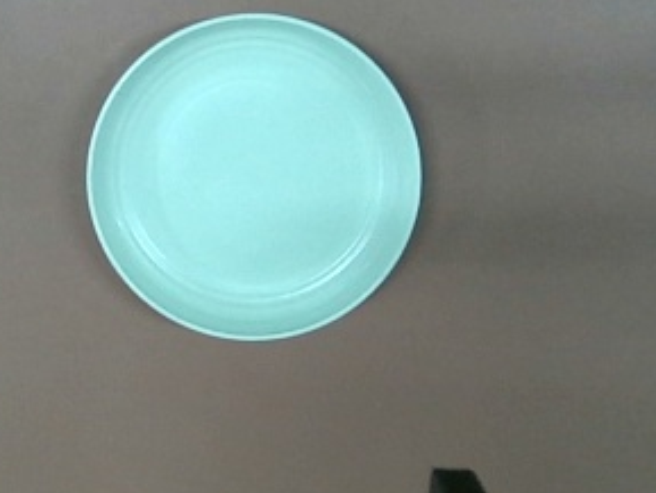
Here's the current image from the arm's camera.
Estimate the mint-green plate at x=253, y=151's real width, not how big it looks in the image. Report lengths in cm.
20.0

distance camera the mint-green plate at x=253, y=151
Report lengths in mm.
542

